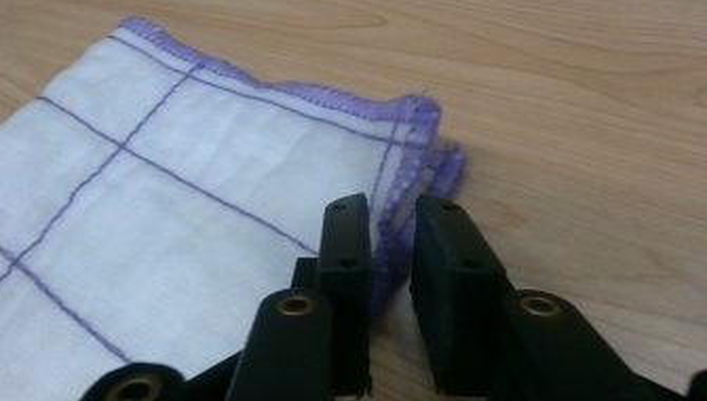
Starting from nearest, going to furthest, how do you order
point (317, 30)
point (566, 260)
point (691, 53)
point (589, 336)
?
point (589, 336), point (566, 260), point (691, 53), point (317, 30)

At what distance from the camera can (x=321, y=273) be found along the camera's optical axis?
0.240ft

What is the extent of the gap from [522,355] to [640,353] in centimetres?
5.2

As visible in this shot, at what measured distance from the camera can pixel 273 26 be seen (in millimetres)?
180

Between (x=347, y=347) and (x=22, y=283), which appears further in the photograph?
(x=22, y=283)

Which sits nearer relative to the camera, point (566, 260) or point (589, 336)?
point (589, 336)

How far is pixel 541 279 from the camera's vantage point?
0.109m

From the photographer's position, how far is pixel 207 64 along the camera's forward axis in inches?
6.24

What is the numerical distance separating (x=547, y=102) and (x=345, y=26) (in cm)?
7.9

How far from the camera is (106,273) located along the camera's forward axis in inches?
4.84

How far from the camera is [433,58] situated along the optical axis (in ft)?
0.509

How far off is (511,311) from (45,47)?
22.6cm

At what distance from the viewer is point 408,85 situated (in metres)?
0.151

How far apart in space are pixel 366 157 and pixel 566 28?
0.091 metres

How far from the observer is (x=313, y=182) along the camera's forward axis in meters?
0.126

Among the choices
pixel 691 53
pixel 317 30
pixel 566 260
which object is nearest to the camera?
pixel 566 260

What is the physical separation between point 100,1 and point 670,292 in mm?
249

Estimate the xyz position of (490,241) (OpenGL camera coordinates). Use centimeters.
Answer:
(3.5, -1.0, -11.7)

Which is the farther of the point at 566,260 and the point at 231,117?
the point at 231,117

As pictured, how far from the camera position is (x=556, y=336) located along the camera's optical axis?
0.209ft

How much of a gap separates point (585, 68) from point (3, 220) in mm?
183

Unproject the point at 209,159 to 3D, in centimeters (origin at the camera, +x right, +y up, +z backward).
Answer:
(-4.3, 1.2, -13.7)

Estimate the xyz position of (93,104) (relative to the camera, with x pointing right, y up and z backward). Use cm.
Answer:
(-8.7, 3.2, -15.2)
